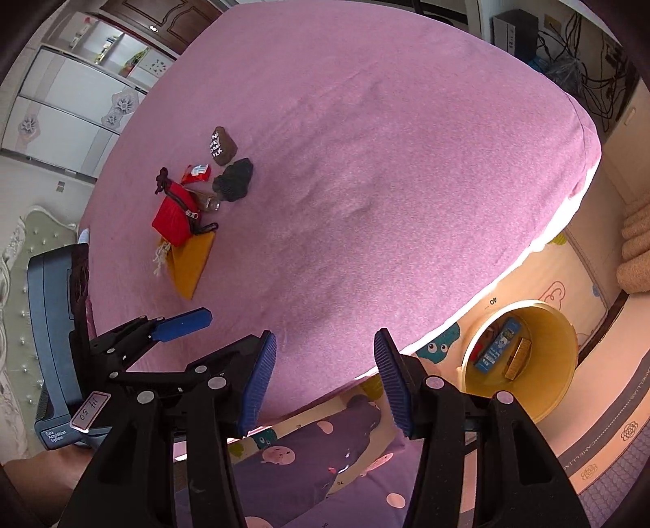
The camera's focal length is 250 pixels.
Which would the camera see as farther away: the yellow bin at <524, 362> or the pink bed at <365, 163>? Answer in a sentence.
The yellow bin is more distant.
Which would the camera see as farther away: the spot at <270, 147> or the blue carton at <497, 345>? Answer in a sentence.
The blue carton at <497, 345> is more distant.
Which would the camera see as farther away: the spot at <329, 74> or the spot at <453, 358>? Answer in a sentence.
The spot at <453, 358> is more distant.
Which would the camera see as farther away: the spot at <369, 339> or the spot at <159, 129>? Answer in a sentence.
The spot at <159, 129> is more distant.
